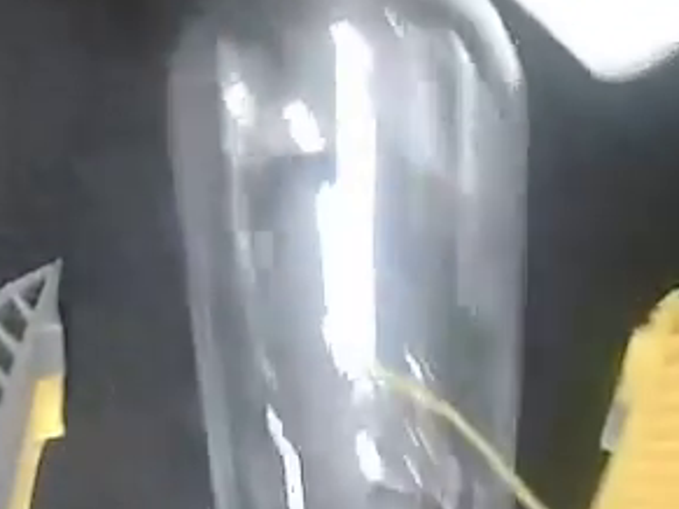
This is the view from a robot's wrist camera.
Operator: Camera-to-point <540, 124> range (millimetres)?
Robot: 164 mm.
Operator: Identify whichever of point <656, 384> and point <589, 239> lies farther from the camera.
Robot: Point <589, 239>.
Operator: Does point <519, 430> lie farther from the camera than point <3, 8>?
Robot: Yes.
Operator: Give me the range from the camera to point <50, 162>. Report lengths in millimetres.
Robot: 155 mm.
Operator: how far is point <540, 124> from point <656, 384> in real life
Report lengths in millimetres.
Robot: 58 mm.
Operator: I'd like the distance from the camera to point <162, 500>. Report lengths in millimetres.
Robot: 192 mm.
